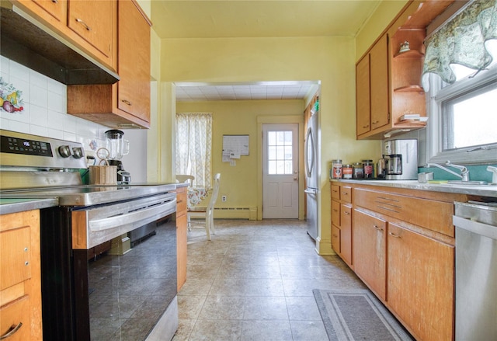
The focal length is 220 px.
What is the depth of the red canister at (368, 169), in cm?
242.4
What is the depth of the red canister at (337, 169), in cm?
251.2
